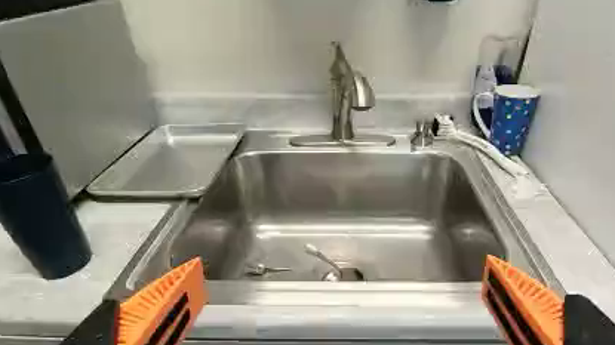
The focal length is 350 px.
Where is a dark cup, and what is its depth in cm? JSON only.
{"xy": [22, 190], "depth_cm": 42.9}
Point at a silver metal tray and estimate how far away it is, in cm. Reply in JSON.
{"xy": [177, 160], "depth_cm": 80.2}
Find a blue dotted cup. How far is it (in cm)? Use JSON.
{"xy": [516, 101], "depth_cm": 72.2}
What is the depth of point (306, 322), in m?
0.452
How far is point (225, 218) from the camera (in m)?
0.783
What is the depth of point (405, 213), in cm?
89.8
